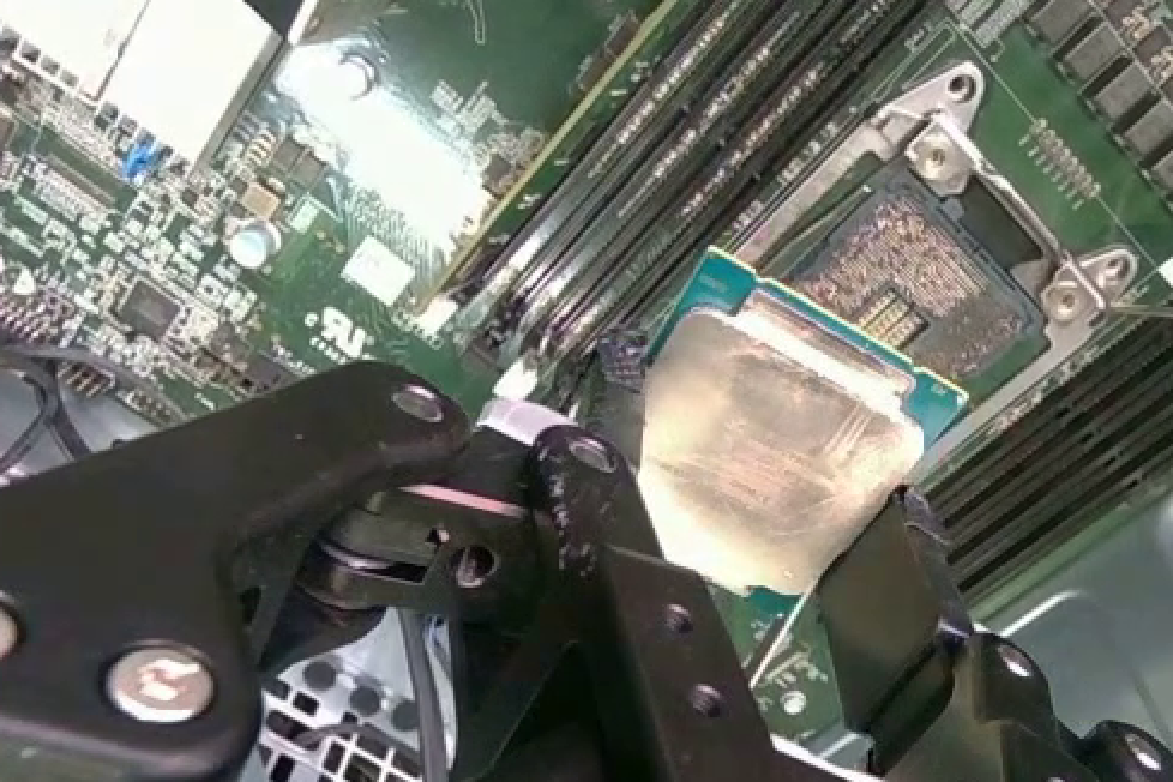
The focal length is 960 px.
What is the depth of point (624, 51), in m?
0.186
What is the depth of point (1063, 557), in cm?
26.0
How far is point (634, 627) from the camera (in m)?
0.083
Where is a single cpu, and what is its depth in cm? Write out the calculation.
Location: (778, 444)
Edges: (647, 372), (877, 510)
Span in pixels = sqrt((877 - 647)**2 + (510 - 372)**2) = 268 px
True span ~ 4.2 cm
Distance = focal length * true span / span in pixels = 960 * 4.2 / 268 = 15.0 cm
